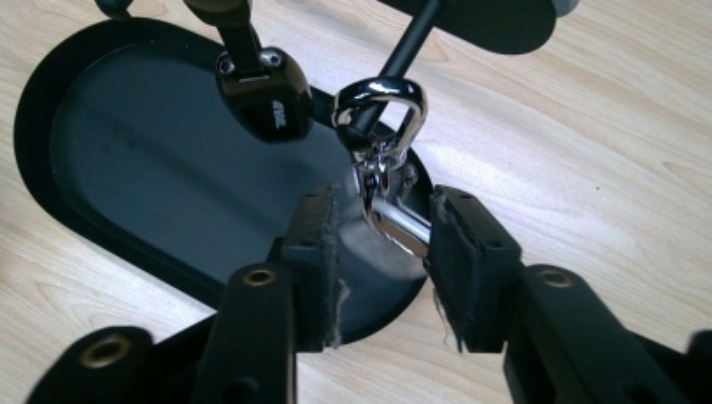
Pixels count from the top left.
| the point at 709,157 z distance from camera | 27.3 cm |
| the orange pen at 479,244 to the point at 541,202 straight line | not visible |
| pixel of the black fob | 262,102 |
